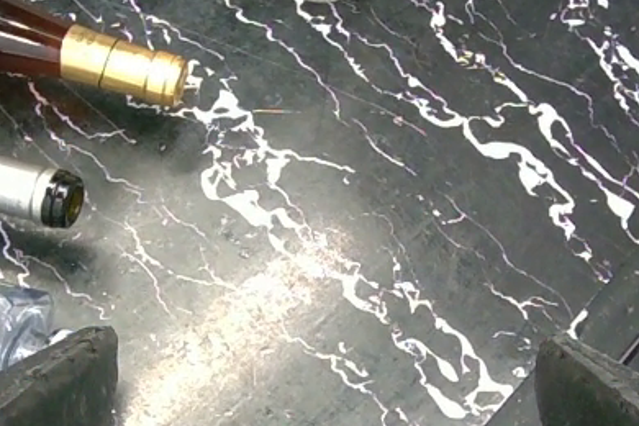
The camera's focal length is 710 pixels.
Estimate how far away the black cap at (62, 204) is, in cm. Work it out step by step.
Real size: about 2.6 cm
Edge pixels: (55, 226), (72, 175)
Size in pixels = sqrt((72 - 55)^2 + (226 - 175)^2) = 54 px
Distance from the camera = focal length * real size / size in pixels = 710 * 2.6 / 54 = 34.2 cm
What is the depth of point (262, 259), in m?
0.406
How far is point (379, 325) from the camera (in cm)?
40.2
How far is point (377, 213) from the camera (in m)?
0.427
